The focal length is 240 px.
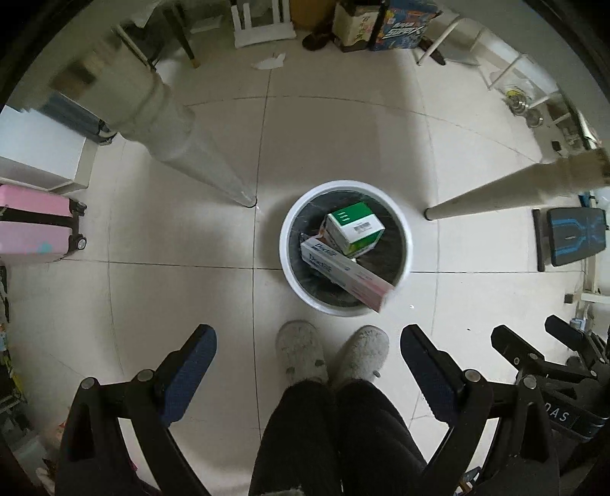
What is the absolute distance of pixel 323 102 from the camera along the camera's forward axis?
66.6 cm

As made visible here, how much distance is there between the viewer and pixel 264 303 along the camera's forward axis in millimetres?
665

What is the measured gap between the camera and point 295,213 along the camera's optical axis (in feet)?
1.328

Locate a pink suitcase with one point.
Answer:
(34,223)

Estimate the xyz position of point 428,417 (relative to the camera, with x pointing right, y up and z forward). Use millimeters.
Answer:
(505, -656, 701)

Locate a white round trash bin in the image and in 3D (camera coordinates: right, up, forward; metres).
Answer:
(289,263), at (-0.029, -0.007, 0.415)

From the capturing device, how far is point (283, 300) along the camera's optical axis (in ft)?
2.188

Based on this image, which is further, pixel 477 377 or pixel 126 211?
pixel 126 211

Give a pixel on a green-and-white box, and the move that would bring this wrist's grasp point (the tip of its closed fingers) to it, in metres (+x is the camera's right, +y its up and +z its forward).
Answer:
(354, 226), offset (0.089, 0.093, 0.291)

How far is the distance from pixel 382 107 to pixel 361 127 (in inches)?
5.44

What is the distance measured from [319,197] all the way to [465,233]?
601 millimetres

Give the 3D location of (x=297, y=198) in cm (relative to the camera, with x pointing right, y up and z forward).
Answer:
(-2.4, 17.6, 66.6)

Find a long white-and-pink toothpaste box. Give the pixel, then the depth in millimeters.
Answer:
(345, 273), 407 millimeters

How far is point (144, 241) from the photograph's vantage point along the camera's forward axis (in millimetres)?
644

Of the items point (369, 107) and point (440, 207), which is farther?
point (369, 107)

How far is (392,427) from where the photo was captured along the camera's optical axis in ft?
1.140

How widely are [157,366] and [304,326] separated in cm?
57.0

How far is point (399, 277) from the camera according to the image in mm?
411

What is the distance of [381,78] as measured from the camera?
2.197ft

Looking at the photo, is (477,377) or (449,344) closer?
(477,377)

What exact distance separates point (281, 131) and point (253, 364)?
29.07 inches
